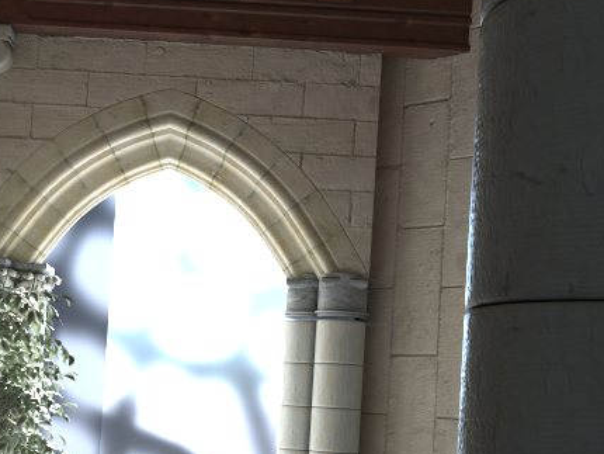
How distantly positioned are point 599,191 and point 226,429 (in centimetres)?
754

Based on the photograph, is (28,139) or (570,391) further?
(28,139)

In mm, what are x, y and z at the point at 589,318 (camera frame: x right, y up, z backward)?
(199, -64, -871)

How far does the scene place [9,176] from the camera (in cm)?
658

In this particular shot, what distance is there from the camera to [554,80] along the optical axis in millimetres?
918

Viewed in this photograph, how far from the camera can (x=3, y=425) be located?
17.0 ft

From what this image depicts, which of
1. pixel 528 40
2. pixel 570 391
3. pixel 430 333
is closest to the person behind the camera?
pixel 570 391

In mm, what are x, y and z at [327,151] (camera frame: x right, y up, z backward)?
(134, 393, -6675)

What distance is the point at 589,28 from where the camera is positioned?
91cm

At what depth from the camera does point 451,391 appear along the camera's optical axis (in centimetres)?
637

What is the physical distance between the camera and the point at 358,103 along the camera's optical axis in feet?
22.0

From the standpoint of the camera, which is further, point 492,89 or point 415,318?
point 415,318

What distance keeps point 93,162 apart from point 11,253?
0.66 metres

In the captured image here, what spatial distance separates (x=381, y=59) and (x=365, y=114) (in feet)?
1.00

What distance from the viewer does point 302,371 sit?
662cm

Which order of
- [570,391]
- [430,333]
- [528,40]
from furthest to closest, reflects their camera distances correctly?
1. [430,333]
2. [528,40]
3. [570,391]

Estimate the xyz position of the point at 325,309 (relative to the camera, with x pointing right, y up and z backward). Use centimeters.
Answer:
(12, -44, -655)

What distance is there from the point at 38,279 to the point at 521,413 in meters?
5.94

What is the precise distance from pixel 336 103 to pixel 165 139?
938 mm

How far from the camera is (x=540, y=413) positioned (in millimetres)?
879

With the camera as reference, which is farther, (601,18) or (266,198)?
(266,198)

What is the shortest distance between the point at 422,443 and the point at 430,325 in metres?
0.62

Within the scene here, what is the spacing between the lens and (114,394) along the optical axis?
8267 millimetres
